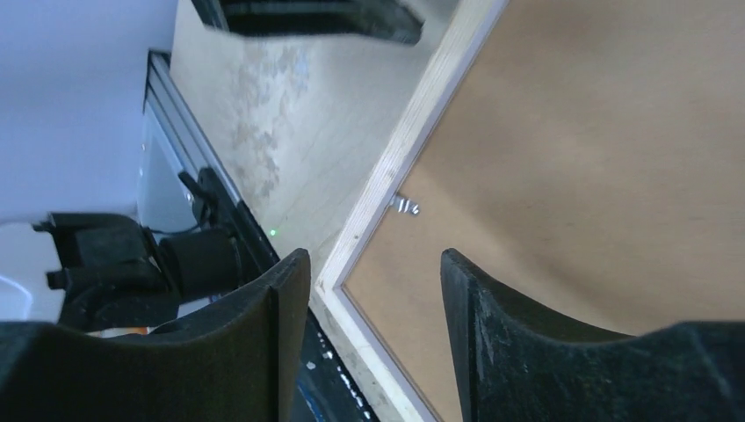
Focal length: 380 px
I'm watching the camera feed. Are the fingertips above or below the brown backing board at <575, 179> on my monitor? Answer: below
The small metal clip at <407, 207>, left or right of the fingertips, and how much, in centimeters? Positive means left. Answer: -1.7
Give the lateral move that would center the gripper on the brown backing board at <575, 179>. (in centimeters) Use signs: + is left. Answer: -7.7
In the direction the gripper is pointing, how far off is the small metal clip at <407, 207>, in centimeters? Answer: 5.3
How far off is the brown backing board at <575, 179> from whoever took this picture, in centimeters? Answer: 14.6
